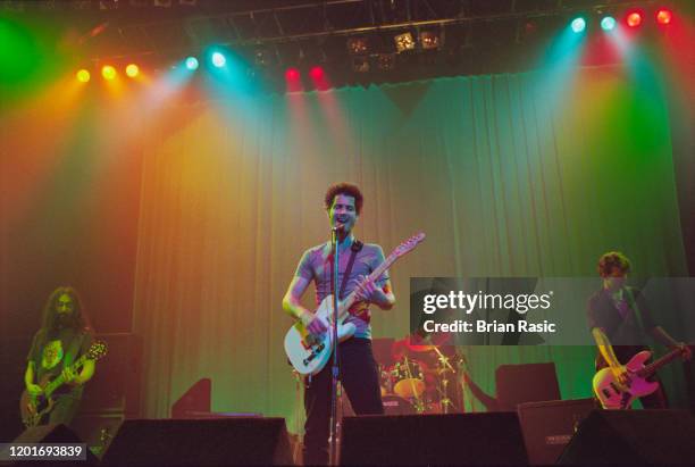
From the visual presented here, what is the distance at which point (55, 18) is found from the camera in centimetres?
708

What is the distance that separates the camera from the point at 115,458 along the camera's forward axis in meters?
2.60

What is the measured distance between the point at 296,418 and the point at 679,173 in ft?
19.1

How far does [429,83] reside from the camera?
8.37 metres

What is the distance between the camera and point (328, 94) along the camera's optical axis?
8531 mm

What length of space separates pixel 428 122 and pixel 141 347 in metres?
5.01

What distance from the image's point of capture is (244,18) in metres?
7.21

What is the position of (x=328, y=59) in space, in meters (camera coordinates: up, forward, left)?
(2.34, 7.93, 0.25)

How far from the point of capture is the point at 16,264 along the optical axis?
8141 millimetres

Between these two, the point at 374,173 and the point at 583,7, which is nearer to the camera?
the point at 583,7

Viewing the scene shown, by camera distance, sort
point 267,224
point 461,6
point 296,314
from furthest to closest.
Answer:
point 267,224 > point 461,6 > point 296,314

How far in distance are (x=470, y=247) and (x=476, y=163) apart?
1184 mm

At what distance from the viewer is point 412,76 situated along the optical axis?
8297mm

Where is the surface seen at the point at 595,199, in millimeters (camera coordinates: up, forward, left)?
(451, 7781, -3283)

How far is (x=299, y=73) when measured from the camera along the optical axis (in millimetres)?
8398

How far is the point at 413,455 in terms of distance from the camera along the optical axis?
2.49m

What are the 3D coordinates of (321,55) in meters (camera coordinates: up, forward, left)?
(2.38, 7.87, 0.34)

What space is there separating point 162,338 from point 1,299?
7.38 ft

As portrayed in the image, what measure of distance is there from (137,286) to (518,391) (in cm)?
523

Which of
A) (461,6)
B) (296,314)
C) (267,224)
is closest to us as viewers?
(296,314)

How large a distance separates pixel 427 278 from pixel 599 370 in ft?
8.66

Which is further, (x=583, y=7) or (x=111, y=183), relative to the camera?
(x=111, y=183)
